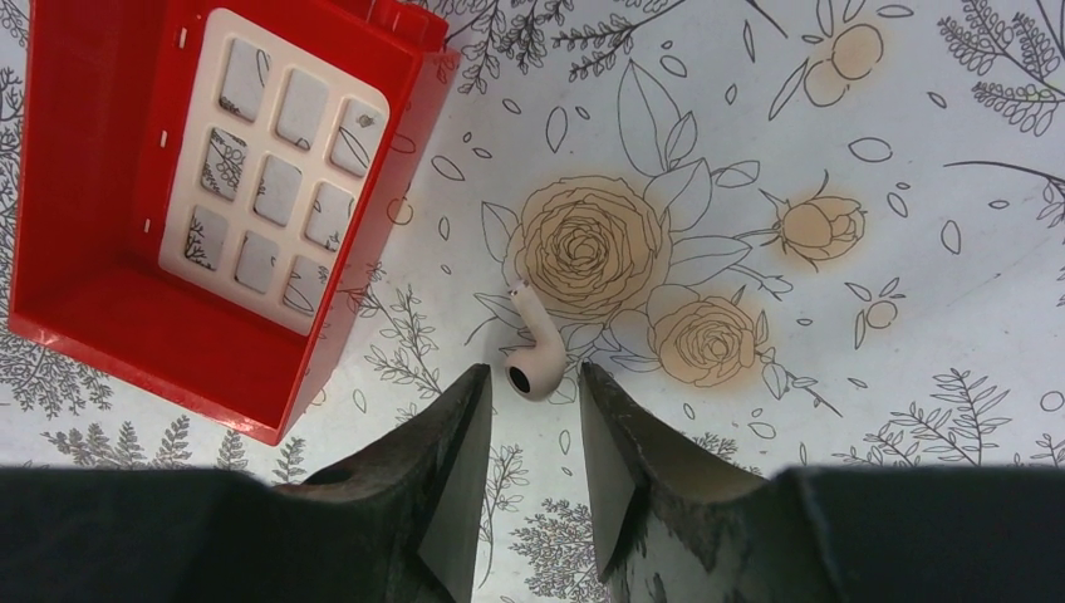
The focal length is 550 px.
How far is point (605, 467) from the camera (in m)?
0.087
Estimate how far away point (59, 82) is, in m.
0.101
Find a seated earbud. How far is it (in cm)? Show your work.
Location: (534, 364)
Opposite edges: (531, 400), (540, 302)
Apparent span = sqrt((540 - 531)**2 + (400 - 302)**2) = 98 px
Physical span ~ 2.6 cm
Depth = focal length * physical span / apparent span = 550 * 2.6 / 98 = 14.6 cm
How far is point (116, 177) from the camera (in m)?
0.127
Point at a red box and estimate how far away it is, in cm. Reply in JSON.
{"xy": [101, 307], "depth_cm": 12.9}
